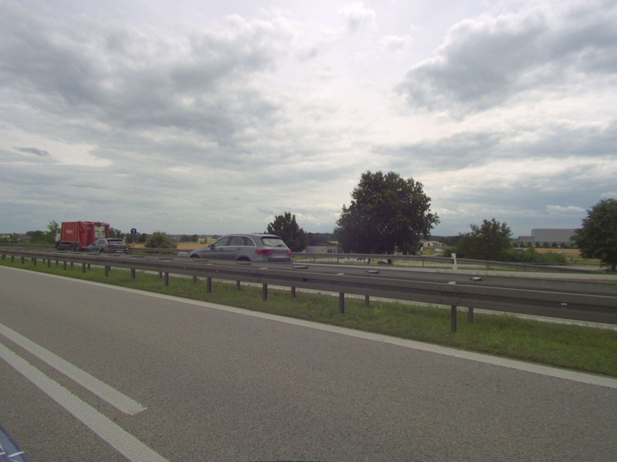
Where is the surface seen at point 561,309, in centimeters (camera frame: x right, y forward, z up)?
(298, 470, -90)

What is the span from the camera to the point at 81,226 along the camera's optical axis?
4107cm

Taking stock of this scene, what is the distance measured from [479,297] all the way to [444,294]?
0.46 m

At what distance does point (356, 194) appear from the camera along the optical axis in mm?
41262

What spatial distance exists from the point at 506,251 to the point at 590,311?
233 ft

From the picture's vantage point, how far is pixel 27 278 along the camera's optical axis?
13192 mm

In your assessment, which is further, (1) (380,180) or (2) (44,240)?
(2) (44,240)

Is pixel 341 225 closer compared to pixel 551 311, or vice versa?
pixel 551 311

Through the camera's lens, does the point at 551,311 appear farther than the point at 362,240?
No

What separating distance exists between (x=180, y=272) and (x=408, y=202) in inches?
1334

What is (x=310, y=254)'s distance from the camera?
37.7ft

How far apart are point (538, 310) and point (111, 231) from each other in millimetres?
43638

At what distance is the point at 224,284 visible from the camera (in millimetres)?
11729

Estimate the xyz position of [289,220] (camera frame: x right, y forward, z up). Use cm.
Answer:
(-339, 6662, 183)

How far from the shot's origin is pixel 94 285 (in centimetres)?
1120

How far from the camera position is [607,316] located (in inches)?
174

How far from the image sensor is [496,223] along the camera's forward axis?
64996 mm

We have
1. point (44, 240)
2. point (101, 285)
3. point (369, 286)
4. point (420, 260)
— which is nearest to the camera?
point (369, 286)

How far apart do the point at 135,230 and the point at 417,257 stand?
3361cm

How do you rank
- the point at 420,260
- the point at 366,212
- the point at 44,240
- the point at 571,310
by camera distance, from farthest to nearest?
the point at 44,240 → the point at 366,212 → the point at 420,260 → the point at 571,310

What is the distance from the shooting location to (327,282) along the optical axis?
6.82 m

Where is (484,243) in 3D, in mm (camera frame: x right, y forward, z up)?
(29325, 65824, -2022)

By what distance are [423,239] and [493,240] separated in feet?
98.8
